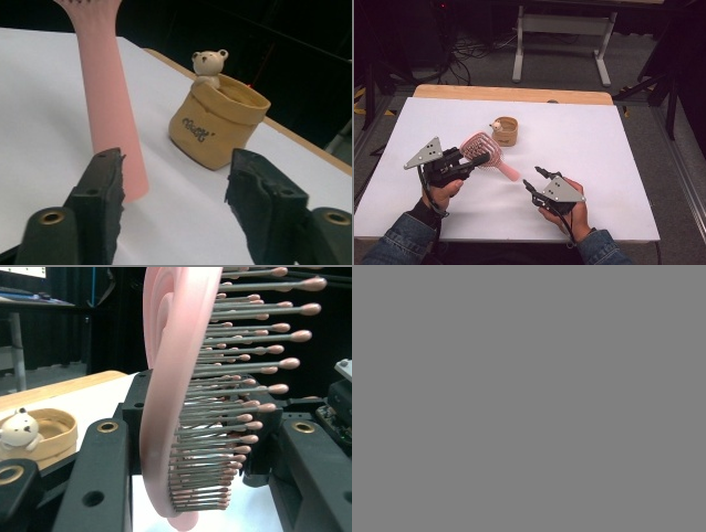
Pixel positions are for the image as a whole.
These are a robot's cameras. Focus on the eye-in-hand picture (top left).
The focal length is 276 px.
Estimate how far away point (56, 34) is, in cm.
49.1
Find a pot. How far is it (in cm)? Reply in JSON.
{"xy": [214, 119], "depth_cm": 25.8}
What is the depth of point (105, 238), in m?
0.073
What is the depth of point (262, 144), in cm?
38.0
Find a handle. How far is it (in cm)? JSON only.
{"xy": [108, 95], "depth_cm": 18.2}
